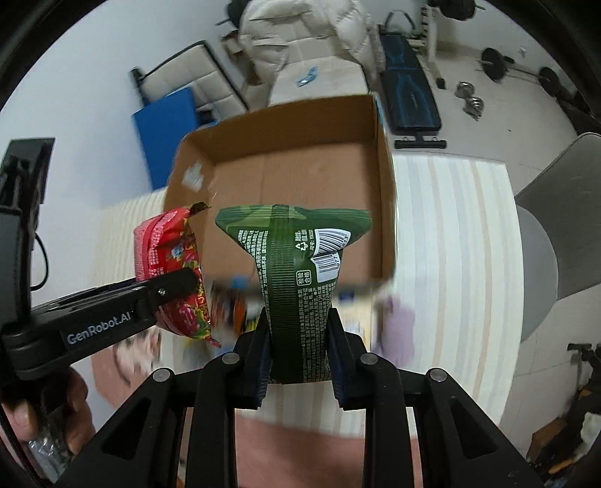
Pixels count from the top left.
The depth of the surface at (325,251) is 9.3 cm.
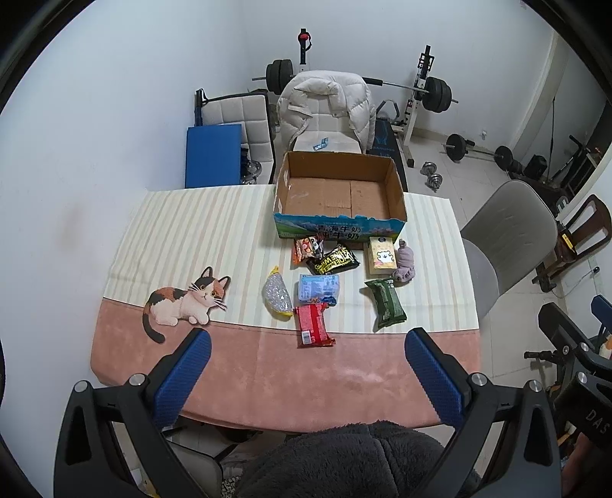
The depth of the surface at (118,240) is 64.0 cm.
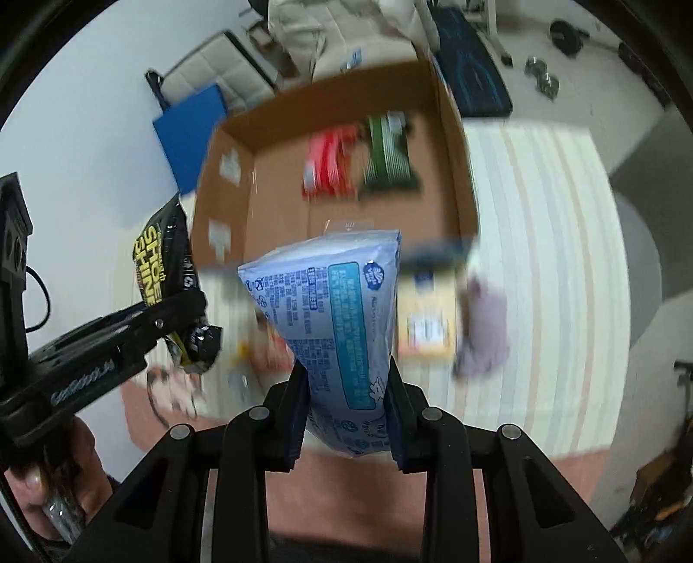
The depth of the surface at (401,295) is 34.2 cm.
